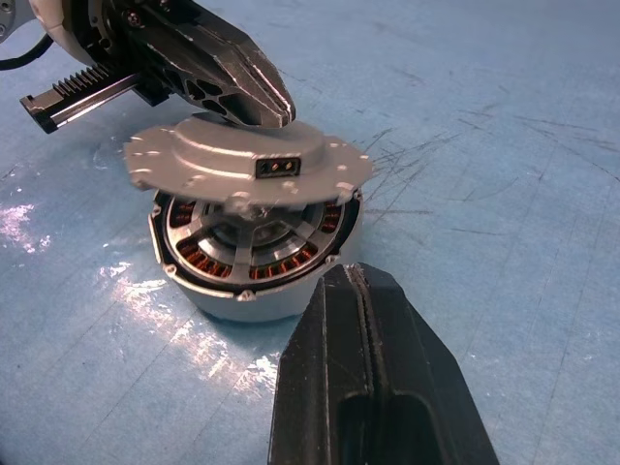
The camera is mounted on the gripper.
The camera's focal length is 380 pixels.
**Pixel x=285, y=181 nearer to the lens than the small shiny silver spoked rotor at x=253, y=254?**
yes

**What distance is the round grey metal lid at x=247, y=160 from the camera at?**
approximately 12.6 cm

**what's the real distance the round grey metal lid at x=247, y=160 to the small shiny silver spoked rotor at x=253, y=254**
approximately 4.4 cm

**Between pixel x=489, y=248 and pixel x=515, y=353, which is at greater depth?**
pixel x=489, y=248

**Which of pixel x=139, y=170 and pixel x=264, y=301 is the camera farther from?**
pixel x=264, y=301

